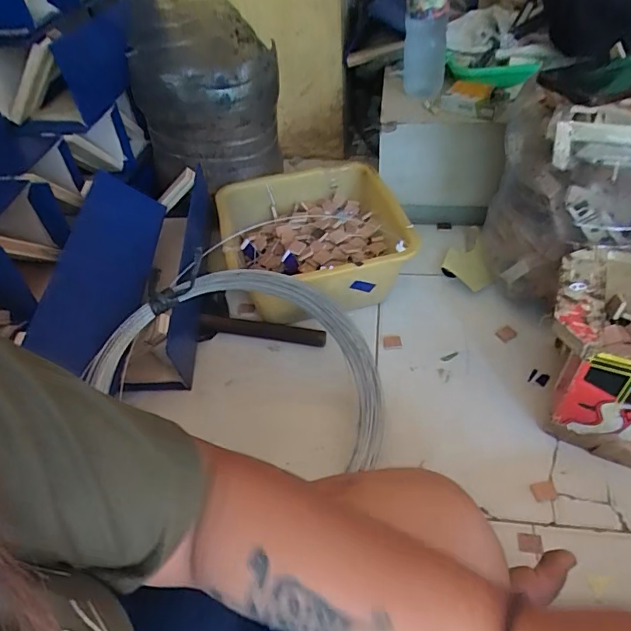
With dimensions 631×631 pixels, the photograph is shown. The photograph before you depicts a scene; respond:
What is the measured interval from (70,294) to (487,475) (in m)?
0.610

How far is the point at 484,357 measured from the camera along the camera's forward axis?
667 millimetres

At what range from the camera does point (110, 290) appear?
71.0 centimetres

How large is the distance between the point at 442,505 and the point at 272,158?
62.9 cm

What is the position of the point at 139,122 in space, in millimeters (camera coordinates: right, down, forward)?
(-328, -360, 879)

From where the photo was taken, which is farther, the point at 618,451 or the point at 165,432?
the point at 618,451

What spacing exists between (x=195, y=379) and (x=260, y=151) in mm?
382

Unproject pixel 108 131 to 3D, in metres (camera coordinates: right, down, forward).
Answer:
(-0.349, -0.309, 0.793)

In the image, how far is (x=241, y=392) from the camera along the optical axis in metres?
0.698

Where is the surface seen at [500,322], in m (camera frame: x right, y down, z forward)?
(0.276, 0.011, 0.700)

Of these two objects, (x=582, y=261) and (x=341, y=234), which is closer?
(x=582, y=261)

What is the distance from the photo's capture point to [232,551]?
27.0 cm

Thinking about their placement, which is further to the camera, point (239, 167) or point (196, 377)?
point (239, 167)

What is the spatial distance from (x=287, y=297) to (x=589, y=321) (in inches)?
13.25

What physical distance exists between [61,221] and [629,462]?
2.518 feet

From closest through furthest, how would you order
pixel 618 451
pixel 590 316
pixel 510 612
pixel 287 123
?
pixel 510 612 → pixel 590 316 → pixel 618 451 → pixel 287 123

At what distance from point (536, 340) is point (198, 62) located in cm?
69.1

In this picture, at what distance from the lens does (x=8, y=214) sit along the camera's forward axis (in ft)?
2.095

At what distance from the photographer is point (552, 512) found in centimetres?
51.7

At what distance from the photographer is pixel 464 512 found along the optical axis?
355 millimetres

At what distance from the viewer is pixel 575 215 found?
57.6 centimetres

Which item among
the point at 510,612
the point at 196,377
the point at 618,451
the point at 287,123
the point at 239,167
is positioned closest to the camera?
the point at 510,612

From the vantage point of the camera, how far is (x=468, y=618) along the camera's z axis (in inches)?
9.41
